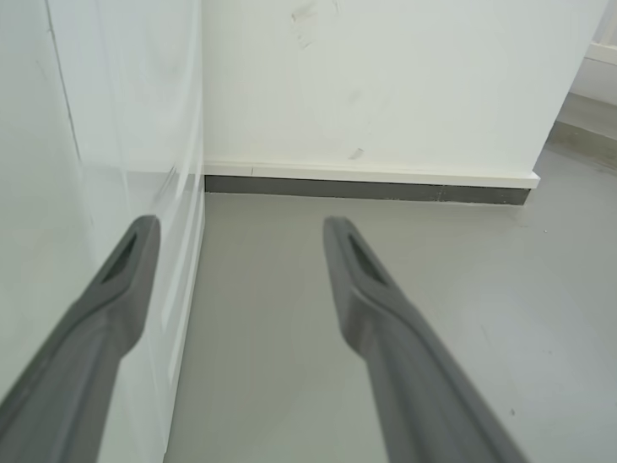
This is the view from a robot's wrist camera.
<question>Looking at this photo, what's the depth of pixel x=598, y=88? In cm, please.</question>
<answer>Its depth is about 137.7 cm.</answer>
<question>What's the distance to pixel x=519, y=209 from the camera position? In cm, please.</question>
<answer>98.6 cm, roughly.</answer>
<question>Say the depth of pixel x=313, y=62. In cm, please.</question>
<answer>Maybe 74.9 cm.</answer>
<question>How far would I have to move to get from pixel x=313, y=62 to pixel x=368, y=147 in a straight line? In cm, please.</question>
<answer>It comes to 20.6 cm.</answer>
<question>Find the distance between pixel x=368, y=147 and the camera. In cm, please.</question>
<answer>About 86.0 cm from the camera.</answer>
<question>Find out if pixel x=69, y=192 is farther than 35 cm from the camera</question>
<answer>No.</answer>
